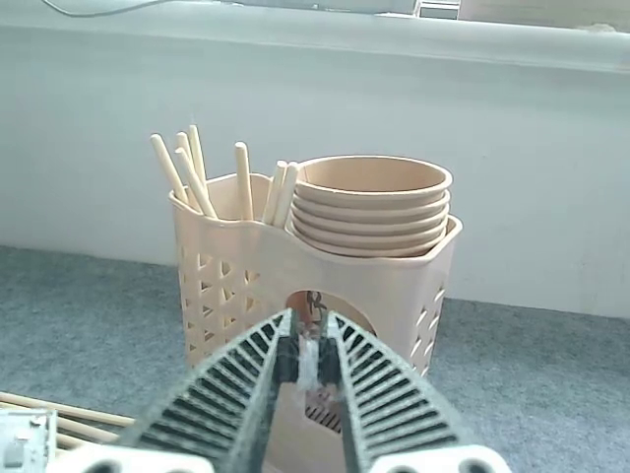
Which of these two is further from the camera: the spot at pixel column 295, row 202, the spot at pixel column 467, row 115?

The spot at pixel column 467, row 115.

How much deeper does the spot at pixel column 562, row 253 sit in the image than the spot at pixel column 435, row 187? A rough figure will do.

28 centimetres.

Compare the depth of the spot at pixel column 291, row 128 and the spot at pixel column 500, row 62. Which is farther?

The spot at pixel column 291, row 128.

